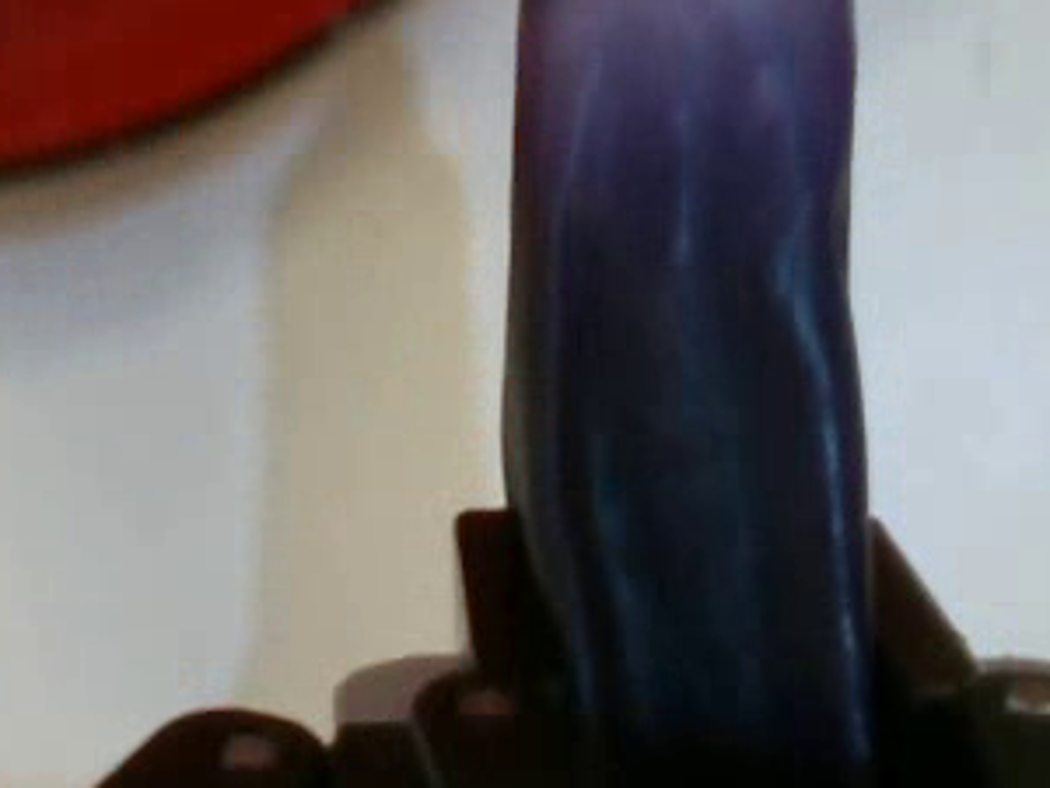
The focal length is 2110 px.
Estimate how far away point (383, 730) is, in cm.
14.3
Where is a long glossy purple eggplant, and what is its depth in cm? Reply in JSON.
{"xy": [684, 355], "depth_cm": 15.3}
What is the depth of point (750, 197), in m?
0.153
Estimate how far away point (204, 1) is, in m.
0.335
